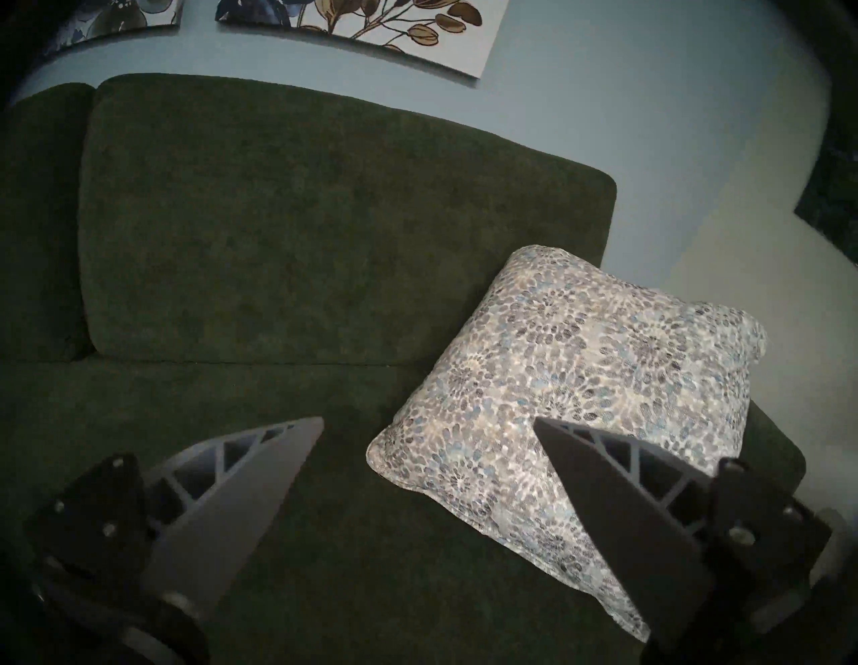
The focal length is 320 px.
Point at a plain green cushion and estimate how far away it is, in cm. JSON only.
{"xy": [263, 222], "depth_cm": 44.3}
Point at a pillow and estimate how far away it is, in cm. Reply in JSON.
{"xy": [570, 343], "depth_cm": 35.7}
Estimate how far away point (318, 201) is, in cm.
46.1
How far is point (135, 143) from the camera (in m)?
0.353
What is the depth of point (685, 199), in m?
1.142
